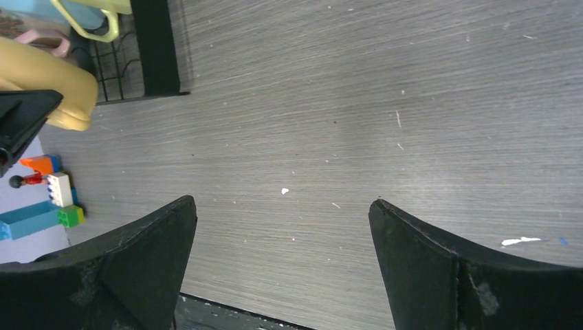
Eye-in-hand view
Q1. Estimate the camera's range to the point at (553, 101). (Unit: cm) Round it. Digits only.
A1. 22

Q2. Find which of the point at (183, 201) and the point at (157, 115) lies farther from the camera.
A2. point at (157, 115)

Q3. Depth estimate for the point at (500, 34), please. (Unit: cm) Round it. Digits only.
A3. 23

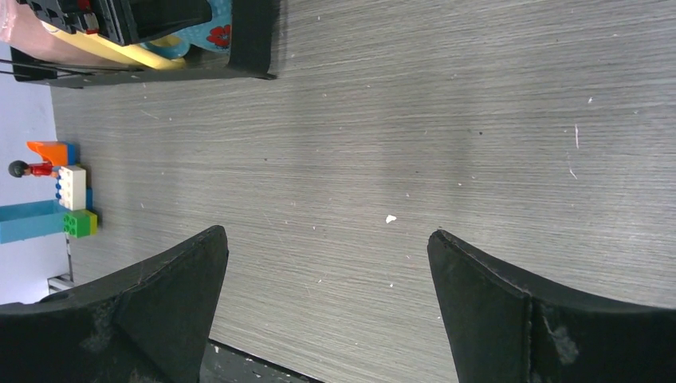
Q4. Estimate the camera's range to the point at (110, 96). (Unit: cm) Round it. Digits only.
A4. 49

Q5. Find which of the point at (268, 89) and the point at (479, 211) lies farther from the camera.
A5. point at (268, 89)

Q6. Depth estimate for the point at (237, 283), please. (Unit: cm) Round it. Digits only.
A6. 42

